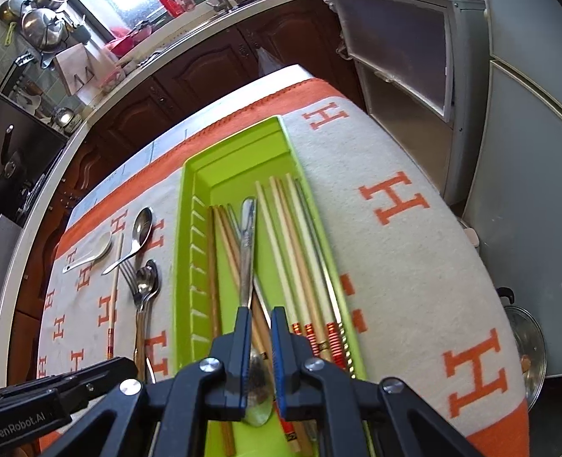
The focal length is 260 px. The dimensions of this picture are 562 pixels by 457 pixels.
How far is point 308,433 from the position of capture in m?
0.125

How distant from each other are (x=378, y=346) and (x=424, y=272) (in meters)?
0.061

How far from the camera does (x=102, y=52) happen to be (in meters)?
0.914

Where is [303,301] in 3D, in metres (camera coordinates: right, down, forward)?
(0.017, 0.052, 0.178)

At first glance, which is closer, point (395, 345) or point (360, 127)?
point (395, 345)

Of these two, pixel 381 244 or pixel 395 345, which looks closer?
pixel 395 345

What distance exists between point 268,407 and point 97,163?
104.8cm

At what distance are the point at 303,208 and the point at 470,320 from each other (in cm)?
16.1

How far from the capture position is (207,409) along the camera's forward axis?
0.198 feet

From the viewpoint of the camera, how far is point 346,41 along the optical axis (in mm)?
775

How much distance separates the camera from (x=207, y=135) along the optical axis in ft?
1.240

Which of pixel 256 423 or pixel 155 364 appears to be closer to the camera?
pixel 256 423

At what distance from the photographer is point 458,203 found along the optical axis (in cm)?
70.3

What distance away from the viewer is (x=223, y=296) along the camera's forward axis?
0.689ft

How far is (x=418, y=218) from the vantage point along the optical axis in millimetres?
183

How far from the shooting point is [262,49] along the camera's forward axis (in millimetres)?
798

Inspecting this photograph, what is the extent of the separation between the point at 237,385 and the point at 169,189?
32.3 cm

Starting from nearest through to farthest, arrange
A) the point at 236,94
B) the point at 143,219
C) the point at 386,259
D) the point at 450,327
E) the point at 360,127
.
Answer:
the point at 450,327
the point at 386,259
the point at 360,127
the point at 143,219
the point at 236,94

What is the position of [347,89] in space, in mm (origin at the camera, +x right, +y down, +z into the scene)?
(300, -613, 991)

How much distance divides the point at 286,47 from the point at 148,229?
2.934 ft

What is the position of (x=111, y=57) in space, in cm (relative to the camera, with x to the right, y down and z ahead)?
(-92.1, -100.1, 97.8)

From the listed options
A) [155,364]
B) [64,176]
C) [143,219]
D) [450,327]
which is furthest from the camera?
[64,176]

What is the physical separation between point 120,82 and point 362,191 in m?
1.310
